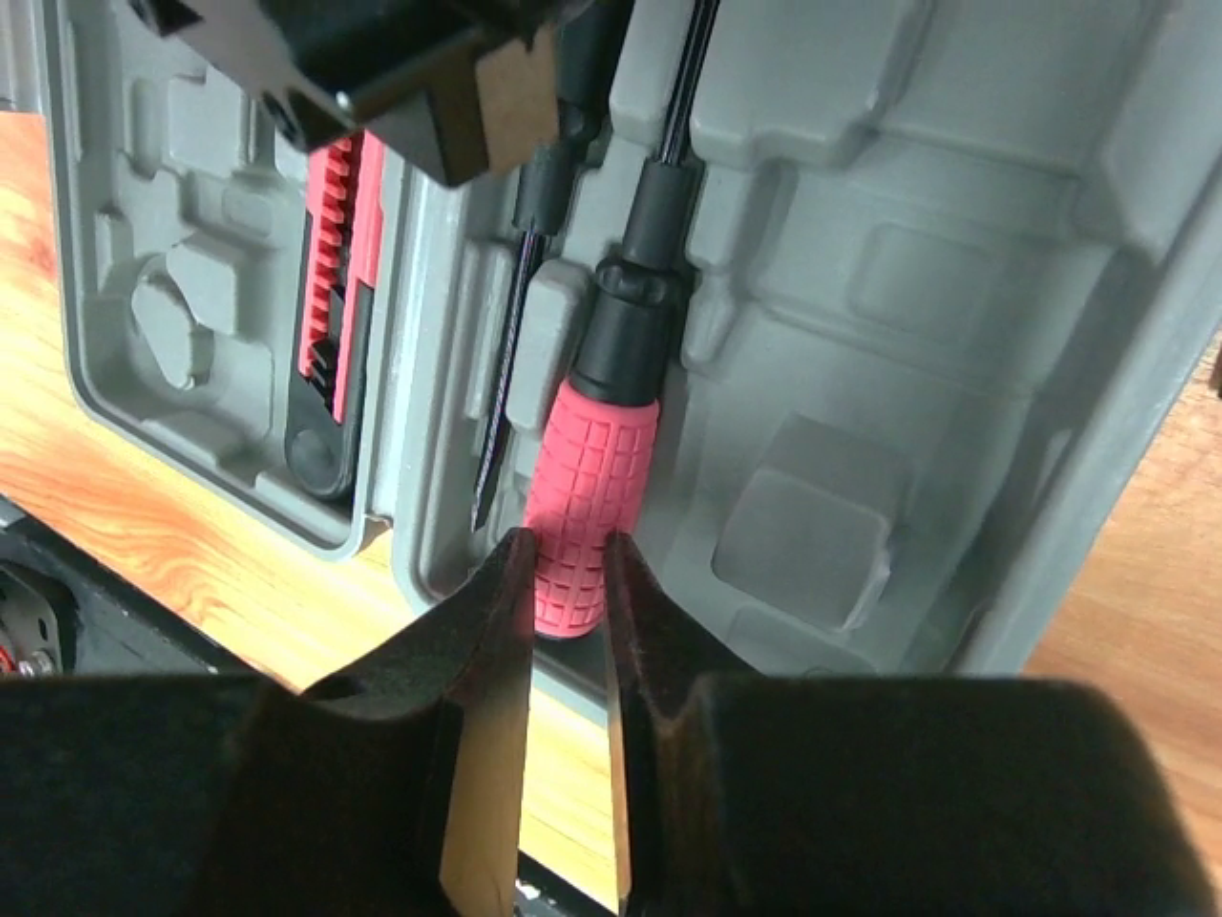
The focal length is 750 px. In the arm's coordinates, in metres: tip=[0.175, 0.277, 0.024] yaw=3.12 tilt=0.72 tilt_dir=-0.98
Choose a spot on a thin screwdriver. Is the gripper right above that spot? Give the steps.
Thin screwdriver: at (592, 472)
Spot straight below the gripper: (573, 551)
Offset right in the image: about 0.008 m
Offset up in the image: about 0.019 m
Image right, in the arm's axes = (cos(yaw), sin(yaw)) = (cos(3.12), sin(3.12)) = (-1.000, 0.022)
Image up, in the arm's axes = (-sin(yaw), cos(yaw)) = (-0.022, -1.000)
Move = offset right * image right + offset up * image up = 0.008 * (-1.000, 0.022) + 0.019 * (-0.022, -1.000) = (-0.008, -0.019) m
New position = tip + move = (0.175, 0.277) + (-0.008, -0.019) = (0.167, 0.258) m
Distance to move = sqrt((-0.008)^2 + (-0.019)^2) = 0.021 m
Lined up (within 0.02 m)? 0.021 >= 0.02, so no
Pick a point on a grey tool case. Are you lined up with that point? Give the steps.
Grey tool case: at (957, 237)
Spot straight below the gripper: (573, 551)
Offset right in the image: about 0.062 m
Offset up in the image: about 0.060 m
Image right, in the arm's axes = (cos(yaw), sin(yaw)) = (cos(3.12), sin(3.12)) = (-1.000, 0.022)
Image up, in the arm's axes = (-sin(yaw), cos(yaw)) = (-0.022, -1.000)
Move = offset right * image right + offset up * image up = 0.062 * (-1.000, 0.022) + 0.060 * (-0.022, -1.000) = (-0.063, -0.059) m
New position = tip + move = (0.175, 0.277) + (-0.063, -0.059) = (0.112, 0.218) m
Distance to move = sqrt((-0.063)^2 + (-0.059)^2) = 0.086 m
Lined up (within 0.02 m)? 0.086 >= 0.02, so no
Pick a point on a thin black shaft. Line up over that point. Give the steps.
Thin black shaft: at (676, 134)
Spot straight below the gripper: (573, 551)
Offset right in the image: about 0.019 m
Offset up in the image: about 0.076 m
Image right, in the arm's axes = (cos(yaw), sin(yaw)) = (cos(3.12), sin(3.12)) = (-1.000, 0.022)
Image up, in the arm's axes = (-sin(yaw), cos(yaw)) = (-0.022, -1.000)
Move = offset right * image right + offset up * image up = 0.019 * (-1.000, 0.022) + 0.076 * (-0.022, -1.000) = (-0.021, -0.076) m
New position = tip + move = (0.175, 0.277) + (-0.021, -0.076) = (0.154, 0.201) m
Distance to move = sqrt((-0.021)^2 + (-0.076)^2) = 0.079 m
Lined up to begin with (within 0.02 m)? 0.079 >= 0.02, so no
